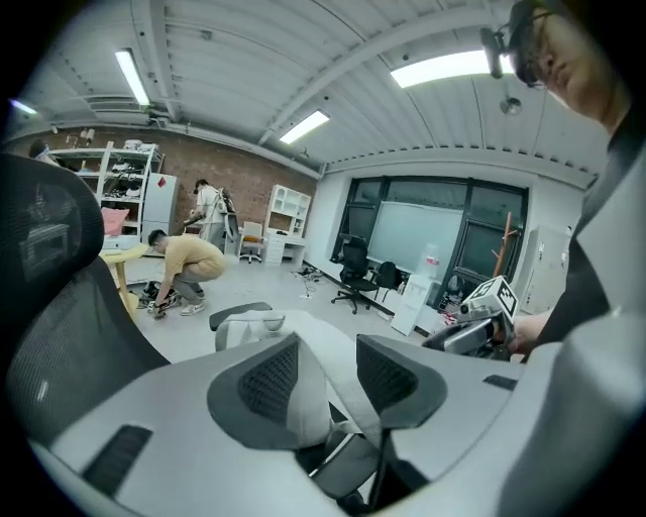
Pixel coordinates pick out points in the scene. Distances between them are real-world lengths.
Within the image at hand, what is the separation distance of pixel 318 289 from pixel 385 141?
3098 mm

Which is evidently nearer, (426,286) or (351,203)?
(426,286)

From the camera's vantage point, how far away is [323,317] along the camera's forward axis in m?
2.061

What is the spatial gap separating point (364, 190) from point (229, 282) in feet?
11.824

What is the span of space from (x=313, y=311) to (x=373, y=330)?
91.5 cm

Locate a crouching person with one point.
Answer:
(186, 264)

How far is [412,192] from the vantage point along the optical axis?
2.750m

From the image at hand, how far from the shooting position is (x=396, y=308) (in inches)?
97.84

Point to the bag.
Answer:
(256,326)

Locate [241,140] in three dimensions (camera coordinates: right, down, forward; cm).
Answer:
(-183.1, -257.6, 256.1)

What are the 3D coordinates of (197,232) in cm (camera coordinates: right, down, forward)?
(-254.7, -53.1, 246.7)

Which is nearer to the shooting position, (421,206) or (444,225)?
(444,225)

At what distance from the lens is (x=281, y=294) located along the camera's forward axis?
2386 millimetres

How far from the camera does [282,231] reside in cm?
379.5

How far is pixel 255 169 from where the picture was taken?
3284mm

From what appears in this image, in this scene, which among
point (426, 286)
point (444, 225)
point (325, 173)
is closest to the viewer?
point (426, 286)

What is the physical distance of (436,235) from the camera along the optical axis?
91.18 inches

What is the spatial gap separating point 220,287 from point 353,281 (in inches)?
84.08

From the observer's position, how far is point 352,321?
2.129 meters
